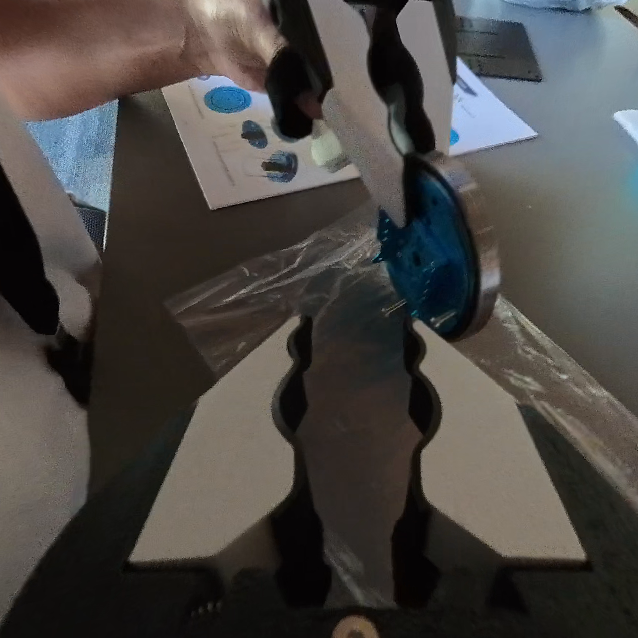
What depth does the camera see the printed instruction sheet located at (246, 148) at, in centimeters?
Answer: Depth: 34.5 cm.
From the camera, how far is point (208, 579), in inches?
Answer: That's 2.4 in.
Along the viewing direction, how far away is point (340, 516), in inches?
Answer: 6.9 in, roughly.
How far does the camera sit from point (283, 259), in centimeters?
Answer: The camera is 27.3 cm from point (283, 259).
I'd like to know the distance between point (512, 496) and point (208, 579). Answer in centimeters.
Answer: It's about 5.2 cm.
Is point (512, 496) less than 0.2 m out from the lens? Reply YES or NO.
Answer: YES
